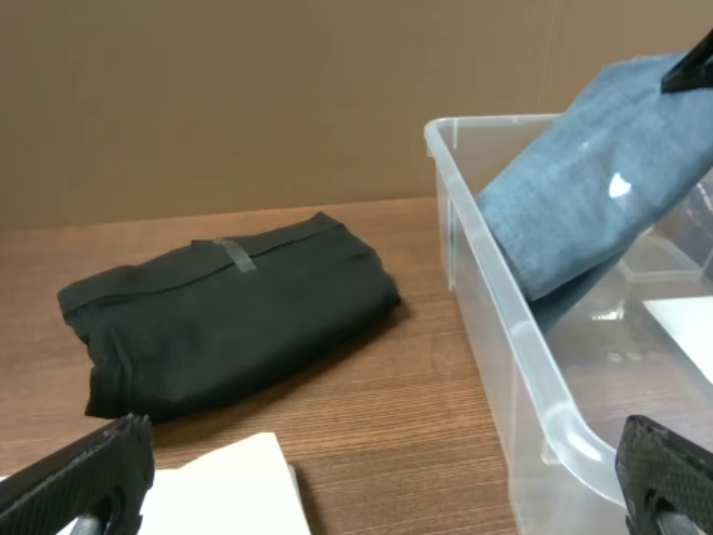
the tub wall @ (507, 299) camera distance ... 7.9 inches
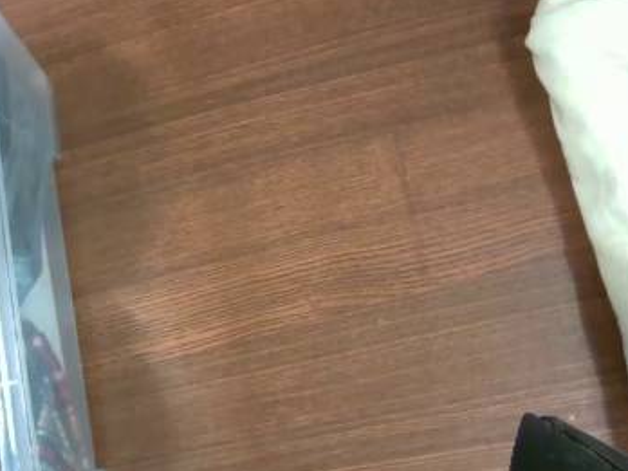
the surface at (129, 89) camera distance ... 15.5 inches
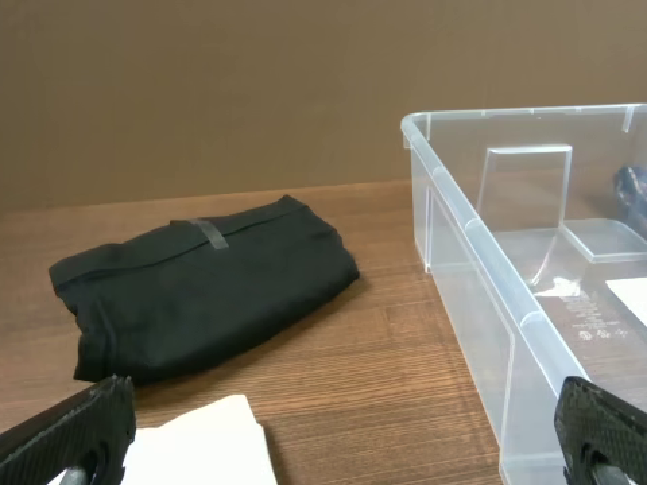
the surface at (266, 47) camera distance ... 20.8 inches
